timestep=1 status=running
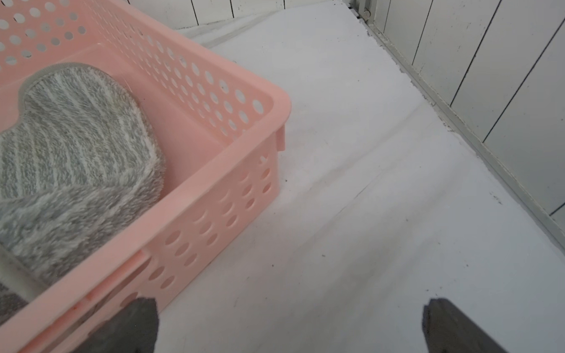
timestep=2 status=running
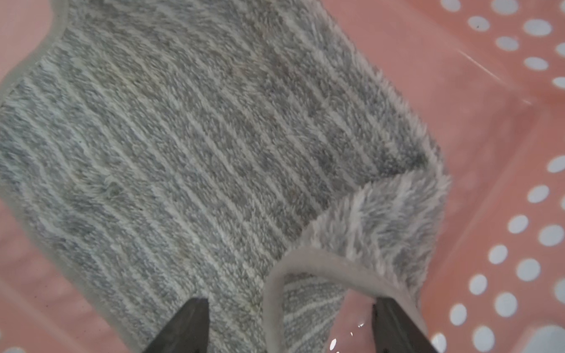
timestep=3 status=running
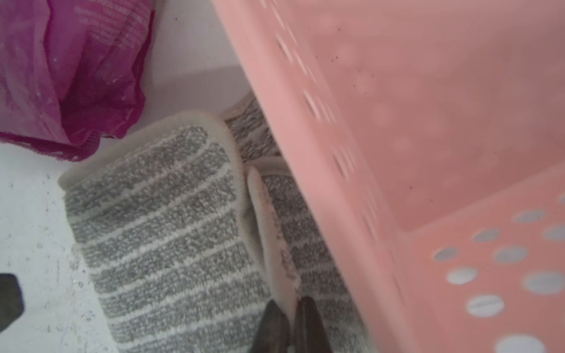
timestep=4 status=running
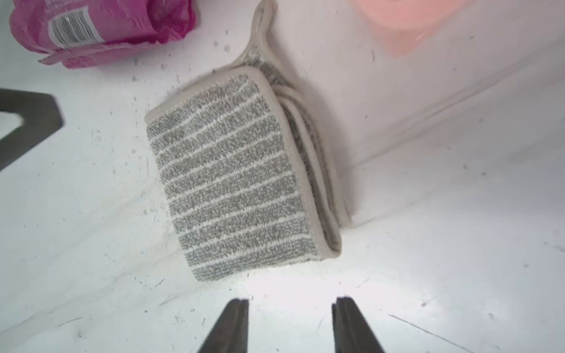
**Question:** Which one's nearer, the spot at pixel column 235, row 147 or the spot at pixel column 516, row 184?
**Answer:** spot at pixel column 516, row 184

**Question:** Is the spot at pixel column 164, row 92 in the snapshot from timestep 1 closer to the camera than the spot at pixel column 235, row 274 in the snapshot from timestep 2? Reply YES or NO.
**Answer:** NO.

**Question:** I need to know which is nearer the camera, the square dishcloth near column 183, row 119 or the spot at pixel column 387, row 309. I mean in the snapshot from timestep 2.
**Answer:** spot at pixel column 387, row 309

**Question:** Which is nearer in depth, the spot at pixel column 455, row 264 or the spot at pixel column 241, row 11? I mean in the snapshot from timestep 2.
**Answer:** spot at pixel column 241, row 11

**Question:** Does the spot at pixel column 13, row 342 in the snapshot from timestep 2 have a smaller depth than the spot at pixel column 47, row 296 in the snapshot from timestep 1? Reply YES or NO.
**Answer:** NO.

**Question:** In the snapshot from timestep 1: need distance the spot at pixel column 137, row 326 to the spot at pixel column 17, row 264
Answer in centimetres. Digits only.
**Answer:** 7.3

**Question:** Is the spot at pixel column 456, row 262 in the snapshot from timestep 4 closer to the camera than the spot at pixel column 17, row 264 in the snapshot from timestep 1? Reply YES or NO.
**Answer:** NO.

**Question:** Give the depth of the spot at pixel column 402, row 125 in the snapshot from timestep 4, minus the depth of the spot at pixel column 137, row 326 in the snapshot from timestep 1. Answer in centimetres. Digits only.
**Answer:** 6.6

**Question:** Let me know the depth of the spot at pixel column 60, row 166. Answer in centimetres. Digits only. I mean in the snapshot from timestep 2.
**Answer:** 14.0

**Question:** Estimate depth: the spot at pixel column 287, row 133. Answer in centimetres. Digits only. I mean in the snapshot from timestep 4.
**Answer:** 16.7

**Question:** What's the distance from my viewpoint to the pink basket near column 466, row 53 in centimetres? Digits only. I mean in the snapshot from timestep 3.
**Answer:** 11.2

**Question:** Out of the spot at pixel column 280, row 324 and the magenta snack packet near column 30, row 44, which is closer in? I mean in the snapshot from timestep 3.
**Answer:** spot at pixel column 280, row 324

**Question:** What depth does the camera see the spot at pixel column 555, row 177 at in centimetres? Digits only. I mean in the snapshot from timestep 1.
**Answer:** 21.9

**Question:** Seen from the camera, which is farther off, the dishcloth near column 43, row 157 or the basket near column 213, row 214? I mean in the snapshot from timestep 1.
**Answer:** dishcloth

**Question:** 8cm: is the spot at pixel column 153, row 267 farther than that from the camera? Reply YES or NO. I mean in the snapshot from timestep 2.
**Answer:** YES.

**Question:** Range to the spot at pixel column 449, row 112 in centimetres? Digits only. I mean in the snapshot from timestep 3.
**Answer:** 11.7

